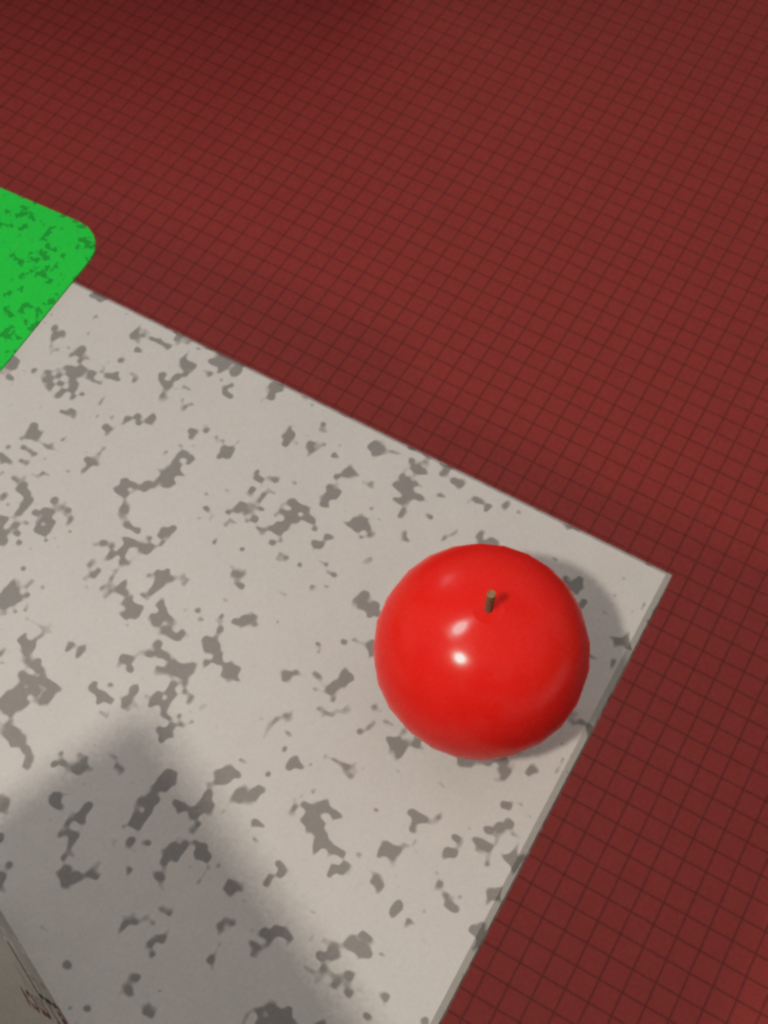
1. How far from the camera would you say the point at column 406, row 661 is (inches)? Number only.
14.5
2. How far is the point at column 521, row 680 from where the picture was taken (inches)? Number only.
14.2
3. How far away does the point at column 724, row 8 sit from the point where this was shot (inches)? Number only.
76.8
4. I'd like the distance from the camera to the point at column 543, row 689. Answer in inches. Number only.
14.3
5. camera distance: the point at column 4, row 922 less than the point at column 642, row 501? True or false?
true
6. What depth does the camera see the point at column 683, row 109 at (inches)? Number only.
72.8
